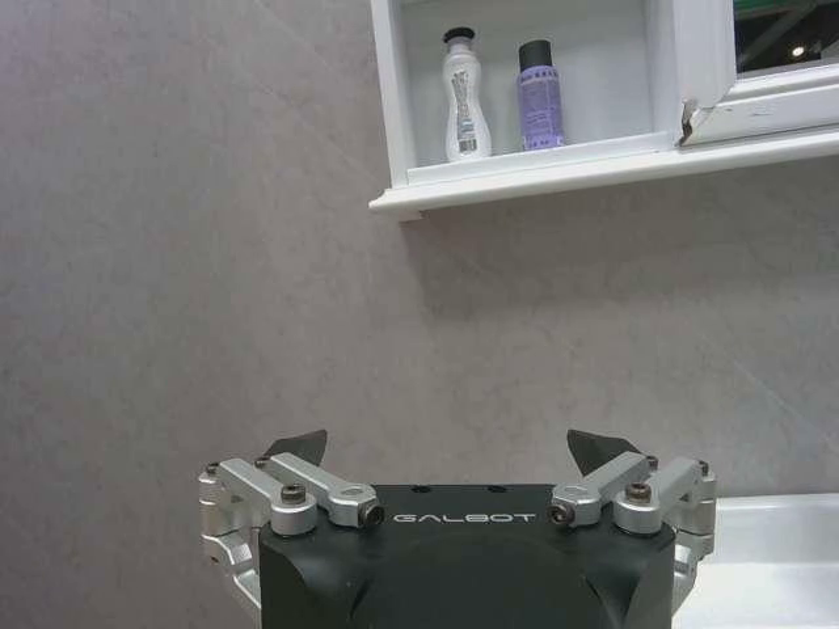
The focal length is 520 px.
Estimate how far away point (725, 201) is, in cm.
57.2
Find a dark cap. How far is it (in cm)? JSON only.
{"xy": [534, 53], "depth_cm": 53.9}
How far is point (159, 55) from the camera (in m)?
0.676
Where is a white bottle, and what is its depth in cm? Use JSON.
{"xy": [467, 131], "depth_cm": 55.1}
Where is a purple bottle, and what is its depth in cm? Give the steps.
Position in the image: (540, 112)
Edges: (519, 96), (558, 92)
Size in the image = sqrt((558 - 519)^2 + (96 - 92)^2) = 39 px
Real size: about 4.1 cm
Distance from the camera = focal length * real size / size in the image = 520 * 4.1 / 39 = 54.7 cm
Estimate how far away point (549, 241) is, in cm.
61.1
